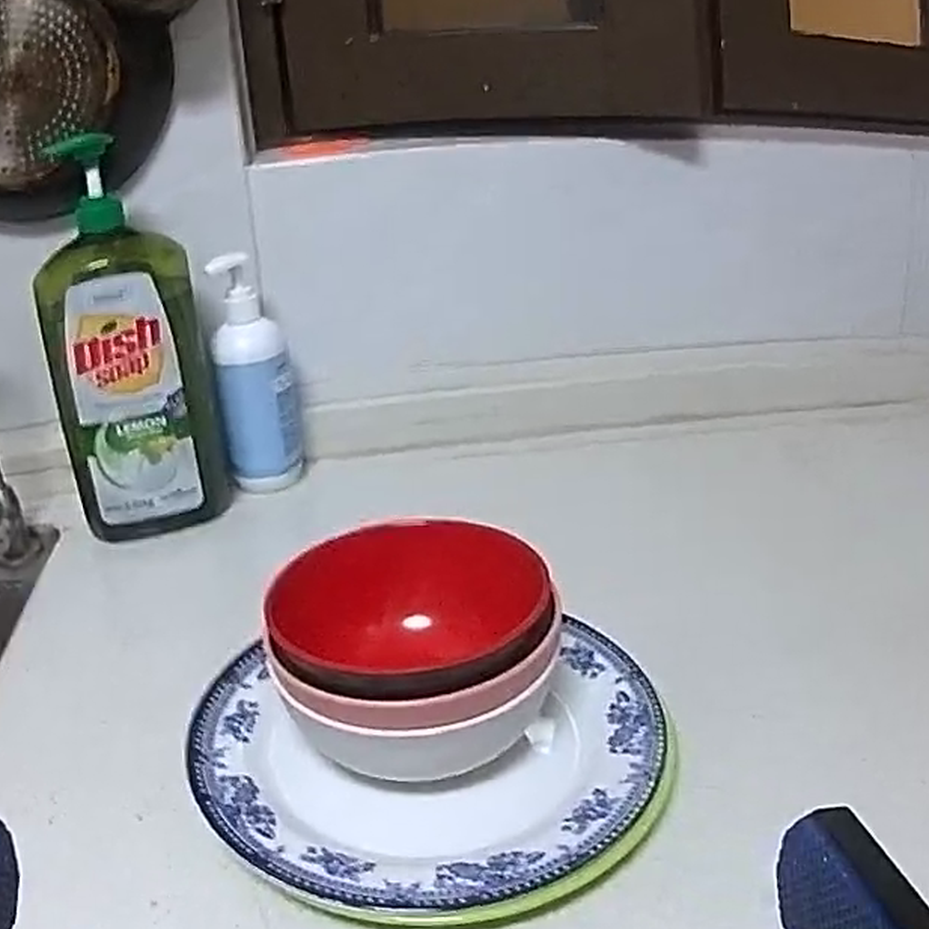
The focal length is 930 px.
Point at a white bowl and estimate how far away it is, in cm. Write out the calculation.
Position in the image: (462, 747)
Opposite edges: (303, 736), (529, 727)
Size in pixels = √((529 - 303)² + (736 - 727)²) = 226 px
Real size ≈ 9.0 cm
Distance from the camera = focal length × real size / size in pixels = 930 × 9.0 / 226 = 37.0 cm
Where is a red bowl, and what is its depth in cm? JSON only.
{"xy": [404, 604], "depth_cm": 42.4}
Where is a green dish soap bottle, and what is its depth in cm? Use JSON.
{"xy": [119, 318], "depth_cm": 56.8}
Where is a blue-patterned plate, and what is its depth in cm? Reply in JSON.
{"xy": [487, 834], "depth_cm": 35.7}
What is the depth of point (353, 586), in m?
0.42
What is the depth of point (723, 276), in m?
0.71
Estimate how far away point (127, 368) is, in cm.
58.4
